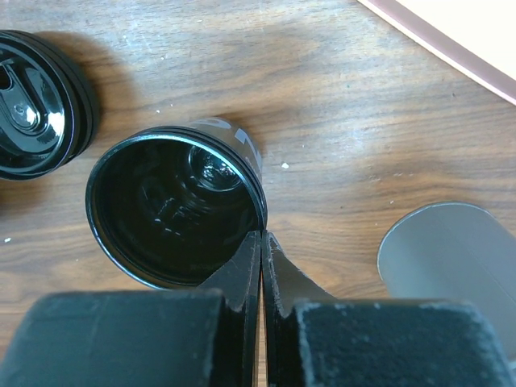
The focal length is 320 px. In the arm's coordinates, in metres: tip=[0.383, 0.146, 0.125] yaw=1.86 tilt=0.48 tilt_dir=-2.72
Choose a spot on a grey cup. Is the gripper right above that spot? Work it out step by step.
Grey cup: at (451, 258)
Where the gripper would land: (272, 166)
Offset right in the picture ≈ 0.121 m
Offset up in the picture ≈ -0.042 m
Picture right, in the arm's axes = (cos(yaw), sin(yaw)) = (cos(1.86), sin(1.86)) = (-0.285, 0.958)
Picture up, in the arm's axes = (-sin(yaw), cos(yaw)) = (-0.958, -0.285)
Move = offset right · picture right + offset up · picture up = 0.121 · (-0.285, 0.958) + (-0.042) · (-0.958, -0.285) = (0.006, 0.128) m
New position = tip + move = (0.383, 0.146) + (0.006, 0.128) = (0.389, 0.274) m
Length of the move = √(0.006² + 0.128²) = 0.128 m
Lined up (within 0.02 m)? 0.128 ≥ 0.02, so no
